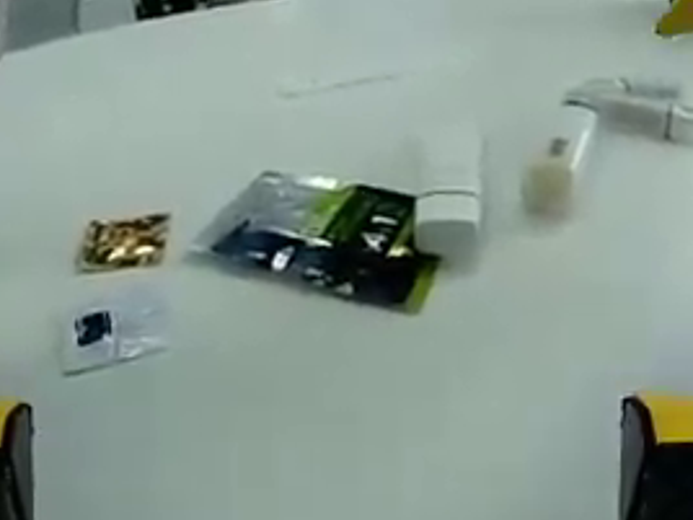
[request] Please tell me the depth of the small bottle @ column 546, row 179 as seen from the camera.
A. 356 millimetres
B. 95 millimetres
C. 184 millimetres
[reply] A
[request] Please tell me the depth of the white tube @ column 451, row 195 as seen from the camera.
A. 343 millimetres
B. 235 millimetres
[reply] A
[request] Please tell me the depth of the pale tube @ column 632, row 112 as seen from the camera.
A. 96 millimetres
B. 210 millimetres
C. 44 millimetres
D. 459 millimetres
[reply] D
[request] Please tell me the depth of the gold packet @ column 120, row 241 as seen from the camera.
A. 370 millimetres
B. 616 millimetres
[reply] A
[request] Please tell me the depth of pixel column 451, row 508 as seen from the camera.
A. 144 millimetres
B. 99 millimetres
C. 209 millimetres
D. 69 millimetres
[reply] C
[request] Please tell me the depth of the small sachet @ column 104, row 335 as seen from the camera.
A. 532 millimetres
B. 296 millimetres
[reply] B
